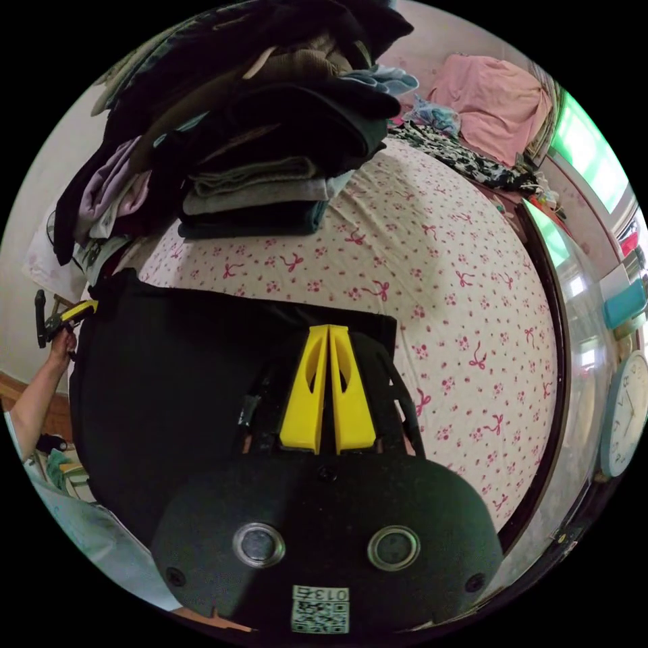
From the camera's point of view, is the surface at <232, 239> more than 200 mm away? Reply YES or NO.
YES
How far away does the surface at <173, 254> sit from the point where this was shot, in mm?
Approx. 252 mm
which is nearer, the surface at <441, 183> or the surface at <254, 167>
The surface at <254, 167>
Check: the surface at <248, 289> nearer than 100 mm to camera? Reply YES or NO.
NO
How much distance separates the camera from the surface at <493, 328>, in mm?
Approx. 169 mm
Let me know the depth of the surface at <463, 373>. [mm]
Approx. 160 mm
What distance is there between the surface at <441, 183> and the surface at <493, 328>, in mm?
Approx. 285 mm
